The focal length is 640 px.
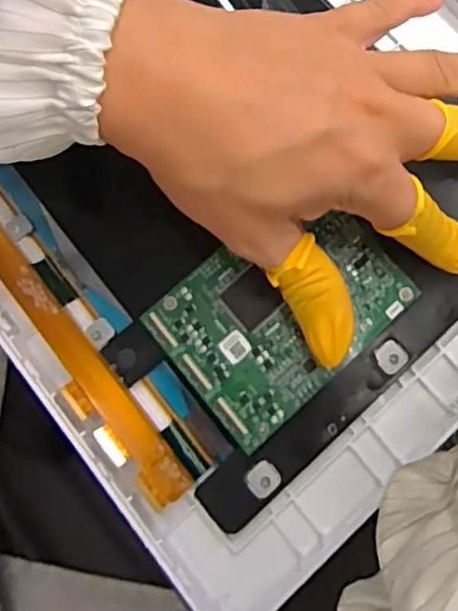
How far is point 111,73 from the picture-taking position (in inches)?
7.26

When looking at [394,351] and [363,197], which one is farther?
[394,351]

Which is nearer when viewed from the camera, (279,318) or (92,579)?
(279,318)

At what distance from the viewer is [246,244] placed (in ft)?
0.738

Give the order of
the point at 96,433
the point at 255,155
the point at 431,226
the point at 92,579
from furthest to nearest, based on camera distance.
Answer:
the point at 92,579 → the point at 96,433 → the point at 431,226 → the point at 255,155

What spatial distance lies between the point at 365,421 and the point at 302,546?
5.3 cm

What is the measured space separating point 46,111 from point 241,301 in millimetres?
116

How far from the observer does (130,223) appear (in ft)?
1.222

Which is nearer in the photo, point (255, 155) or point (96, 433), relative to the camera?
point (255, 155)

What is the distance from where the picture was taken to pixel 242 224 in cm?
21.8

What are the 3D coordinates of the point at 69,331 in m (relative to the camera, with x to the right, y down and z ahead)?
(-0.066, 0.008, 0.278)

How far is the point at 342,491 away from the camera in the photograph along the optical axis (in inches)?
10.71

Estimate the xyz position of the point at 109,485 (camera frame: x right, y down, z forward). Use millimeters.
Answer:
(-44, 64, 266)

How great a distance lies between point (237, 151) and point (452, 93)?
0.094 m

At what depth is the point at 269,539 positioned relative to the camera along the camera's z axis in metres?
0.273

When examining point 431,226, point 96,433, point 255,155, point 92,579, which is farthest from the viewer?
point 92,579

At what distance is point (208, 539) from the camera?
10.81 inches

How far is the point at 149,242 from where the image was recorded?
37.7 cm

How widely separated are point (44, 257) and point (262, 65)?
5.60 inches

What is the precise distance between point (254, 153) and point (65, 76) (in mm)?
62

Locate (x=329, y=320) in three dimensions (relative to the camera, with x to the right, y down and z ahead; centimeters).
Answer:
(3.6, 0.3, 23.0)

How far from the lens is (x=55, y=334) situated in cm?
27.6
